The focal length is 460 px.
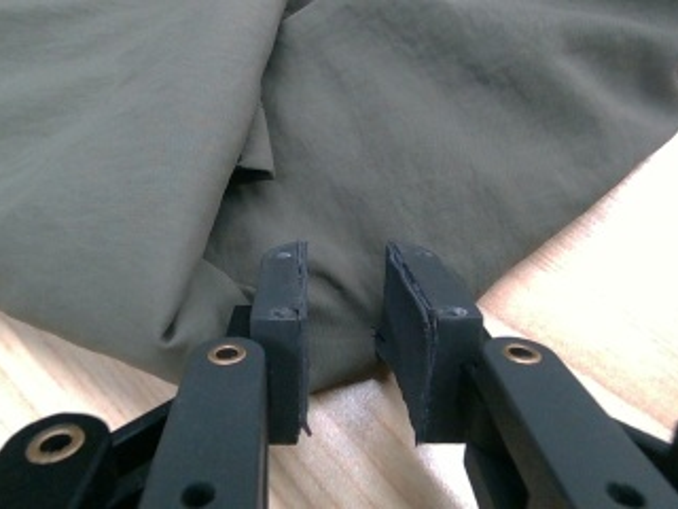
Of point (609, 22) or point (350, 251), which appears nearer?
point (350, 251)

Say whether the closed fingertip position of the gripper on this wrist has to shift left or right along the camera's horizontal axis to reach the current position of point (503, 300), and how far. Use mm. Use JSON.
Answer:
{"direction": "right", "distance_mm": 35}

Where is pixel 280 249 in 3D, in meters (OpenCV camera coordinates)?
(-0.012, -0.001, 0.092)

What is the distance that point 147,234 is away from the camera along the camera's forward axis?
0.322 feet

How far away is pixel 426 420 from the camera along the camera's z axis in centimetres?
7.6

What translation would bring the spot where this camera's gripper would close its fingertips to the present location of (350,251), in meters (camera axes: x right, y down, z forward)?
(0.001, -0.007, -0.006)

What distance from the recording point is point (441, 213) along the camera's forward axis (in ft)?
0.359

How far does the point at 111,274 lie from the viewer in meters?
0.094

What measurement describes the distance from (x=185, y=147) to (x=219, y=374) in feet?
0.231

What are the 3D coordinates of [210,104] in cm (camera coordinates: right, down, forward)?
(-3.5, -4.0, 12.1)

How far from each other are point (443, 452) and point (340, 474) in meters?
0.024

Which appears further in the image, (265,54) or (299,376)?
(265,54)

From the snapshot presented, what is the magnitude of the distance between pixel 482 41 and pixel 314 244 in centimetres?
7.7

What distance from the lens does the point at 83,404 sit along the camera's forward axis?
8.8 centimetres

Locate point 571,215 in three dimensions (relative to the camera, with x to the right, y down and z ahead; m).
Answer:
(0.054, -0.009, 0.111)

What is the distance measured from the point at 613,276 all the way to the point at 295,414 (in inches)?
3.75

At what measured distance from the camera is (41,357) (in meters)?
0.101

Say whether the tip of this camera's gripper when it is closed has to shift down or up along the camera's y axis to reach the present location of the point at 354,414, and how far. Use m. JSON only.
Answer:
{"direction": "down", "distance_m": 0.028}

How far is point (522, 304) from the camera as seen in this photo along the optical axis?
0.103 m

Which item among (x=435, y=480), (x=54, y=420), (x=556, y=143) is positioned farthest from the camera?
(x=556, y=143)

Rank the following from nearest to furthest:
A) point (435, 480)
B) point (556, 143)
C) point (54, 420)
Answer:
point (54, 420) < point (435, 480) < point (556, 143)

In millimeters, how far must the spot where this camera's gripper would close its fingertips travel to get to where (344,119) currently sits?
47

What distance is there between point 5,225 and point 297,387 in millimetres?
83

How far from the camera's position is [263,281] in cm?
8.1

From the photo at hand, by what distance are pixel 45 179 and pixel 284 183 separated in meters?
0.064

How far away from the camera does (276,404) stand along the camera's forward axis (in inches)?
2.87

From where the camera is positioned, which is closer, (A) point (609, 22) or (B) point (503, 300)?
(B) point (503, 300)
